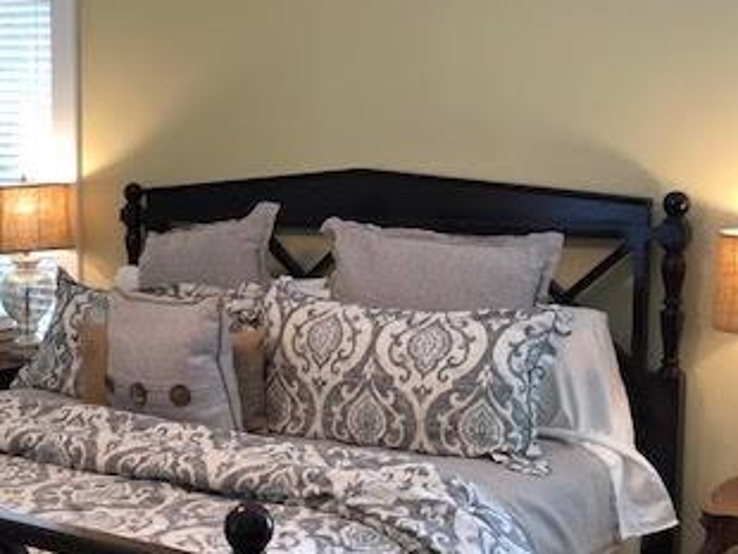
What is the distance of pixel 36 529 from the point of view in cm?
194

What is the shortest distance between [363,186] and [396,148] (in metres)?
0.15

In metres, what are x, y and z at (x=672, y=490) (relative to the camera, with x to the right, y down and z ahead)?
(0.80, 0.57, 3.49)

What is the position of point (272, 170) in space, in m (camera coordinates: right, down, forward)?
(-0.31, -0.35, 4.13)

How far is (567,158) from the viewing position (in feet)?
11.9

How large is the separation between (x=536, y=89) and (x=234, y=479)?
1673 millimetres

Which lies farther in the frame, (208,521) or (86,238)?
(86,238)

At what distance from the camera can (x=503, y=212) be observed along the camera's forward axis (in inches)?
145

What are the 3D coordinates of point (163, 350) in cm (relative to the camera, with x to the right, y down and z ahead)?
(-51, 18, 315)

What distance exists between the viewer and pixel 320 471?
7.93ft

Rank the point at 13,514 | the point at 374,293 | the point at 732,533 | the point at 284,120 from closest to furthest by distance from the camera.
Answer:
the point at 13,514 < the point at 732,533 < the point at 374,293 < the point at 284,120

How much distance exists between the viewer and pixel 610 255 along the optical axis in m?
3.53

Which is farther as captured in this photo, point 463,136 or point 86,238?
point 86,238

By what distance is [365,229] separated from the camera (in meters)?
3.64

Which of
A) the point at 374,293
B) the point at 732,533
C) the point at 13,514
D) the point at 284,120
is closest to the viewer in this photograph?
the point at 13,514

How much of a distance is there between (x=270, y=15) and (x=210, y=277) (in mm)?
883

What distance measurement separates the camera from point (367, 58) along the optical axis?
154 inches

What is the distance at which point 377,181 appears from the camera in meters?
3.89

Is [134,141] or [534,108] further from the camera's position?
[134,141]

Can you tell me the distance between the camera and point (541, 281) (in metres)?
3.40

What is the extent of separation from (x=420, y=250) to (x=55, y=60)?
1.77 m

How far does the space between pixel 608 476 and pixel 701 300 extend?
61 centimetres

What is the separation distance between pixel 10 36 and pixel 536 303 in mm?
2337
